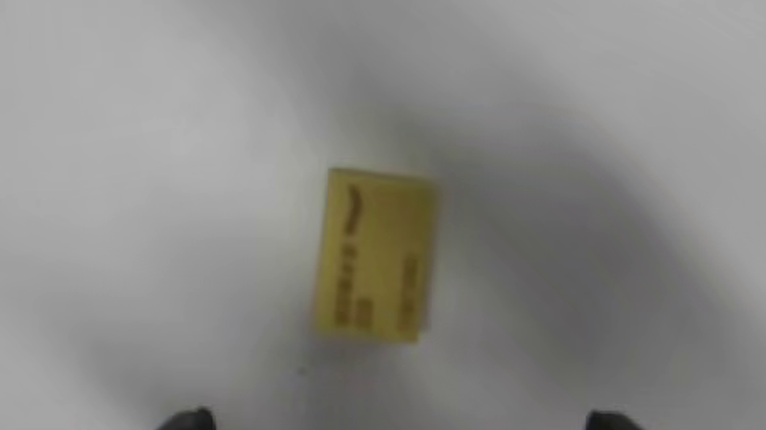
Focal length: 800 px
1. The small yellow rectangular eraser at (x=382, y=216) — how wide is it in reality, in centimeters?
roughly 2.1 centimeters
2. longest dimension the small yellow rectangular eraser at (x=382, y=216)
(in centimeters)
roughly 3.2 centimeters
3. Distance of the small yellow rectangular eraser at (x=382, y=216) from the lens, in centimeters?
roughly 15.2 centimeters
